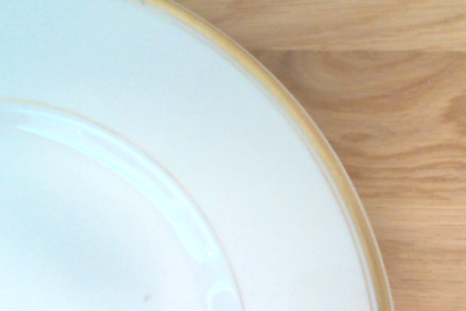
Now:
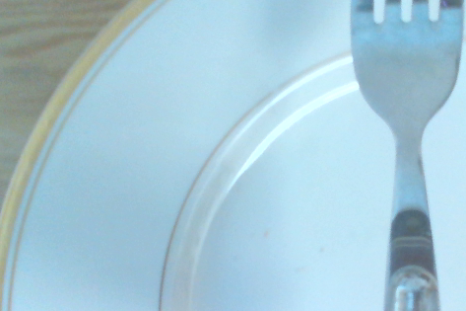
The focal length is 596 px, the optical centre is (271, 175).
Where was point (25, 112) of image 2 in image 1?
out of view
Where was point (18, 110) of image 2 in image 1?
out of view
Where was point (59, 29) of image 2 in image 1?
out of view
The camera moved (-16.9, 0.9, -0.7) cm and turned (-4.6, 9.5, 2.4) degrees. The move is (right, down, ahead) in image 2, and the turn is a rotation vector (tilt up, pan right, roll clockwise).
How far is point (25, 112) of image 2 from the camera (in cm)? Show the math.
In image 1: out of view, so can't triangulate
Depth by eye ≈ 17.1 cm
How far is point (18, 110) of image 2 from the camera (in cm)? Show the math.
In image 1: out of view, so can't triangulate
Depth by eye ≈ 17.1 cm
